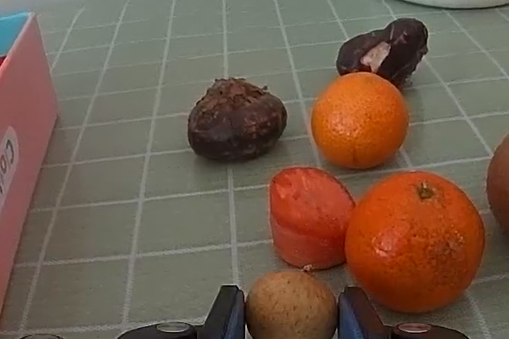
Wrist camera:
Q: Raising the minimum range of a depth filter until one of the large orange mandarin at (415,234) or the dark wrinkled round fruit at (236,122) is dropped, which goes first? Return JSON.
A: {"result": "the large orange mandarin"}
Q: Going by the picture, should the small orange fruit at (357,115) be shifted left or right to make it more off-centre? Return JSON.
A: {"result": "right"}
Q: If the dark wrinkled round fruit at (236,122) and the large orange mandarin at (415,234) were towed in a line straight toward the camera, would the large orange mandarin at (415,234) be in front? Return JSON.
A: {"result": "yes"}
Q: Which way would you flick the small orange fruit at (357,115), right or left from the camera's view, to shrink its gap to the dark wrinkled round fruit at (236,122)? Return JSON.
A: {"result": "left"}
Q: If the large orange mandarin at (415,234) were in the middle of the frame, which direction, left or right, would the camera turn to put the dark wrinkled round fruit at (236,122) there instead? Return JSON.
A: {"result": "left"}
